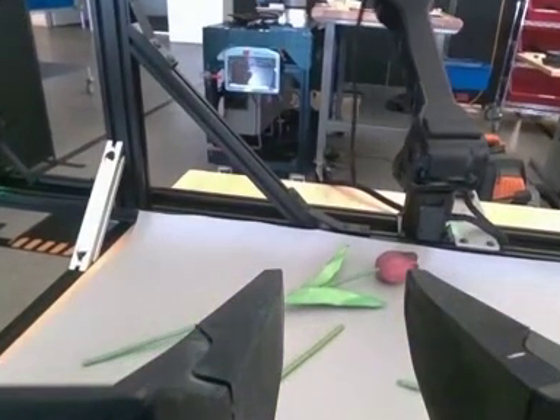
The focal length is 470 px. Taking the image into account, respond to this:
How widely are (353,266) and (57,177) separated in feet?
1.433

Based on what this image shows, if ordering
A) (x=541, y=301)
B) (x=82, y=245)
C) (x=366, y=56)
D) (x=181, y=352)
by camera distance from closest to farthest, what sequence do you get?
(x=181, y=352) < (x=541, y=301) < (x=82, y=245) < (x=366, y=56)

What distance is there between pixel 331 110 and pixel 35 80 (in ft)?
5.661

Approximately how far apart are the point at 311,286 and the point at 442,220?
174 mm

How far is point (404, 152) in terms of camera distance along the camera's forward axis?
523mm

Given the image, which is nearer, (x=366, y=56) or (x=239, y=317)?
(x=239, y=317)

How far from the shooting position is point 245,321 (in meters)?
0.077

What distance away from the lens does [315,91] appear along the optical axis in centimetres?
268.3

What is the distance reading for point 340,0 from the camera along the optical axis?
265.4 cm

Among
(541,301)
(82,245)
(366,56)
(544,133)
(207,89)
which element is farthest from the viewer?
(544,133)

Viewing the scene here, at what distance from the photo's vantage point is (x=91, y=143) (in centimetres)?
318.7

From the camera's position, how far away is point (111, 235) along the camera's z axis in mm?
560

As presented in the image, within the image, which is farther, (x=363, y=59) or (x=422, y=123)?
(x=363, y=59)

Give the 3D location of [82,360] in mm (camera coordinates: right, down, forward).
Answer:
(-160, 122, 389)

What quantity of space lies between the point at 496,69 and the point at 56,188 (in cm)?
390.0

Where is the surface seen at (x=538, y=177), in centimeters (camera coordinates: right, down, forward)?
(155.7, -19.8, 274.9)

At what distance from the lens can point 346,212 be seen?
597 millimetres

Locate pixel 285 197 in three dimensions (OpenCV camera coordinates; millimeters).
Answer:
(7, -15, 551)

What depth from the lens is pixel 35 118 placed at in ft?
9.243

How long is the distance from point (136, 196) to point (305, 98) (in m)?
2.095

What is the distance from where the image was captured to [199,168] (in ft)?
9.058

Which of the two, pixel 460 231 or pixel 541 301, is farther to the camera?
pixel 460 231

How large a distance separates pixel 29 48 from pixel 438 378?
3.155 m
